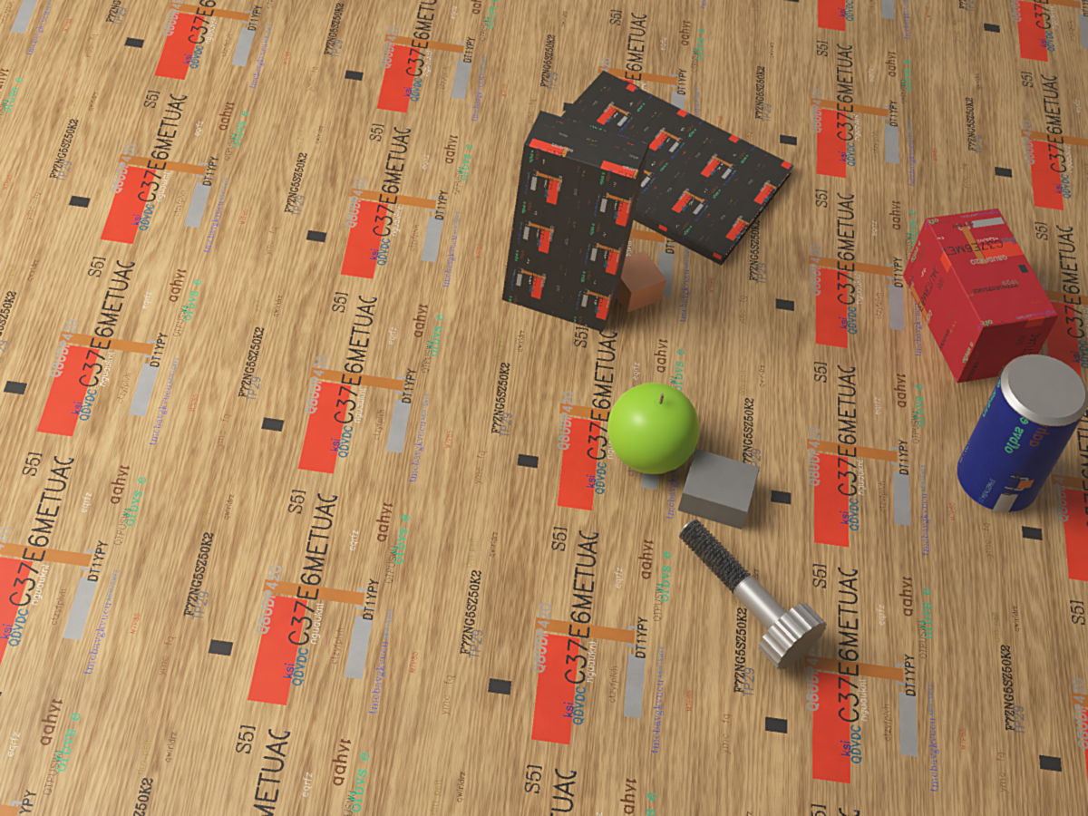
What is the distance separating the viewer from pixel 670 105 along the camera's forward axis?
5.443 feet

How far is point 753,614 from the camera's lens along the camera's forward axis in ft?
4.370

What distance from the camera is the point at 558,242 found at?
4.725 feet

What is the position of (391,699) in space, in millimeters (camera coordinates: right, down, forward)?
(-106, 202, 1284)

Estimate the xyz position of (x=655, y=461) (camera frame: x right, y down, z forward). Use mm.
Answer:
(83, 40, 1387)

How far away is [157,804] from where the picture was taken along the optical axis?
121.8cm

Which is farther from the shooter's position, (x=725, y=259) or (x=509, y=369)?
(x=725, y=259)

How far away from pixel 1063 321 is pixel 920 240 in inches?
5.77

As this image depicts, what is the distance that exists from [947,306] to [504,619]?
18.22 inches

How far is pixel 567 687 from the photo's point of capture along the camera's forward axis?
1.305 metres

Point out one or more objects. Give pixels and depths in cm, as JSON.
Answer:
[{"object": "bolt", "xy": [779, 623], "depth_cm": 130.4}, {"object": "can", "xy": [1022, 432], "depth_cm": 135.9}]

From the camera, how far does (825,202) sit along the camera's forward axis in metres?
1.623

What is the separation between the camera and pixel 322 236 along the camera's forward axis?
153.5cm

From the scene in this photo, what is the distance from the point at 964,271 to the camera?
58.66 inches

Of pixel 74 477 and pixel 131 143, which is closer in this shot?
pixel 74 477

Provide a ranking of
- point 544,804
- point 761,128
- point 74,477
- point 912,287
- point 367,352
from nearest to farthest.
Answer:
1. point 544,804
2. point 74,477
3. point 367,352
4. point 912,287
5. point 761,128

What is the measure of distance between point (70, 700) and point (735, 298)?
2.069ft

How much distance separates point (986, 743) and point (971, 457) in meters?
0.227
